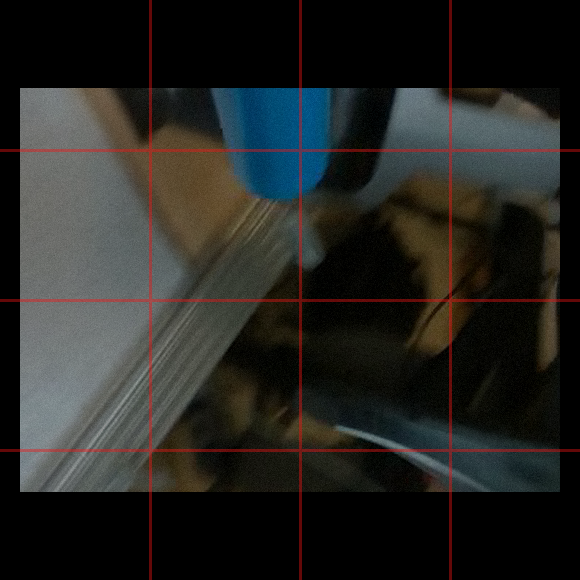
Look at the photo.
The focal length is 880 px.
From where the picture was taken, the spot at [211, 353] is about 67 centimeters away.
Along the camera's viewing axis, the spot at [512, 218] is 120 centimeters out.
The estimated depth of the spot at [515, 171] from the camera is 47 centimeters.
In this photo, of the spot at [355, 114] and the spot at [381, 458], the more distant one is the spot at [381, 458].
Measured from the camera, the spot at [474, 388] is 121 centimeters away.
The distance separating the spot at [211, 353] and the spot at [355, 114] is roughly 26 centimeters.
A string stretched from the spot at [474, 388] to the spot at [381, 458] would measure 16 centimeters.
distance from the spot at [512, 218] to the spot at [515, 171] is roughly 75 centimeters
